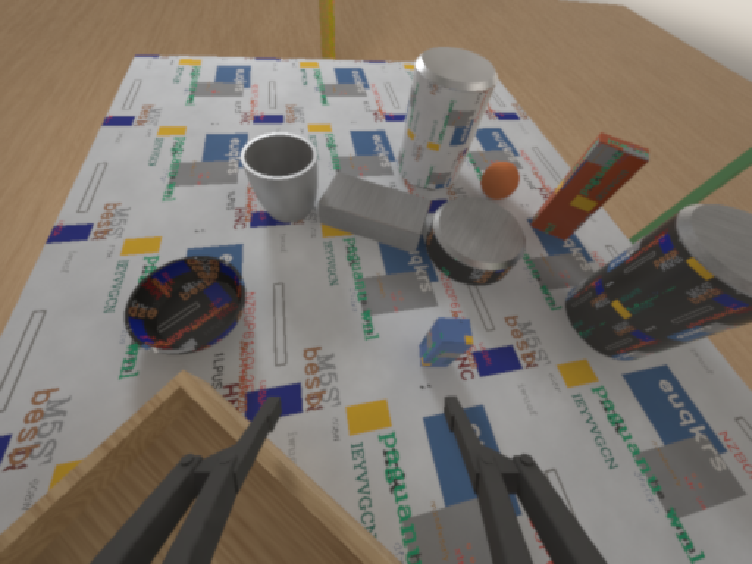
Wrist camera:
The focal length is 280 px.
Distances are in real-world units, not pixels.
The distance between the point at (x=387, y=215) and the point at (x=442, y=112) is 10.1 cm.
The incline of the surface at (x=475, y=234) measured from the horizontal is 0°.
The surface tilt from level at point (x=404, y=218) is 0°.
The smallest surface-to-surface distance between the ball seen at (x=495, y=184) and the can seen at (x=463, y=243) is 3.4 cm.
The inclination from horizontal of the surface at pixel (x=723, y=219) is 0°.
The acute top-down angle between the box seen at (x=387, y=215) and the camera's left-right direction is 18°.
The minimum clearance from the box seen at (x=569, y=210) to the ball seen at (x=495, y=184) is 3.2 cm.
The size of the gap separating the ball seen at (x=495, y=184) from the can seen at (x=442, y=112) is 2.4 cm.
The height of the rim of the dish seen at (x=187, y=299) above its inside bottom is 2.0 cm.
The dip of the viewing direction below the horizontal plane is 58°.
